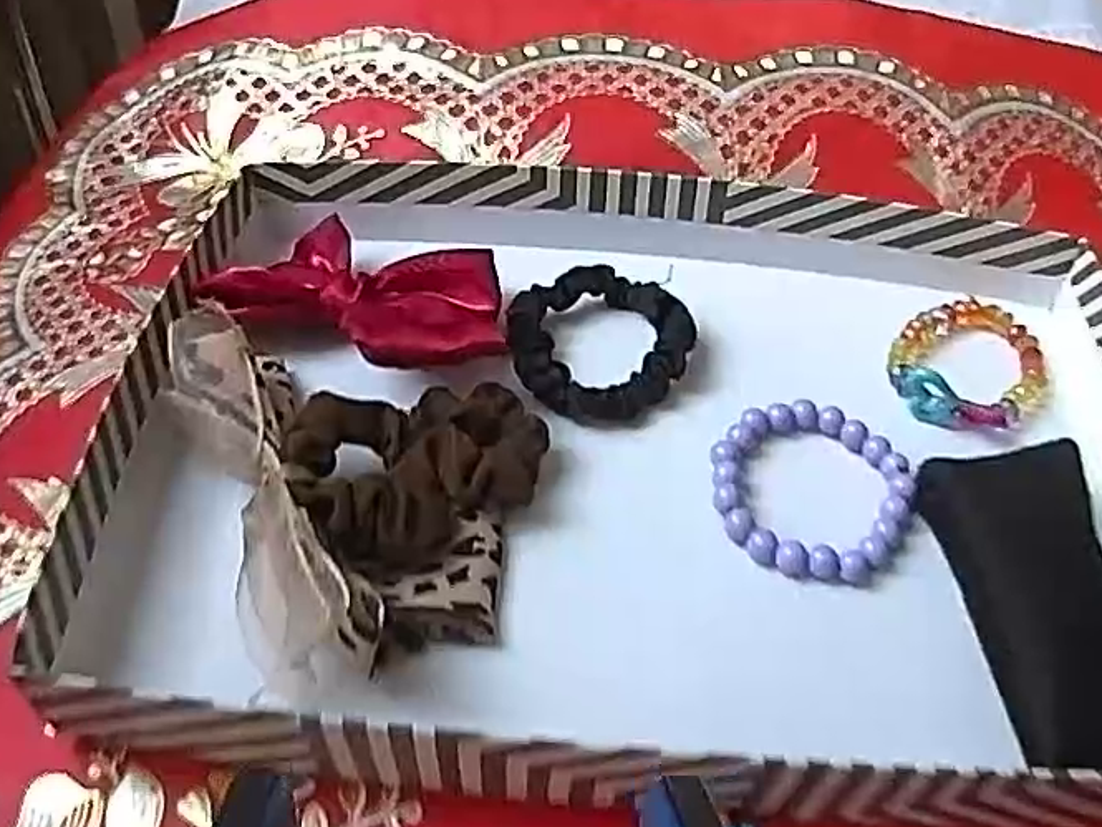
**Question:** How much is the width of the black scrunchie at (526, 317) in meters? Return JSON.
**Answer:** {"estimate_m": 0.061}

**Question:** Report the point-to-point distance between the striped tray at (912, 251) and the red bow at (425, 310). Answer in meters. Return JSON.
**Answer:** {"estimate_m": 0.188}

**Question:** Estimate the real-world distance between the black scrunchie at (526, 317) and the black pouch at (1087, 677). Answer in meters. Return JSON.
**Answer:** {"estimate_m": 0.209}

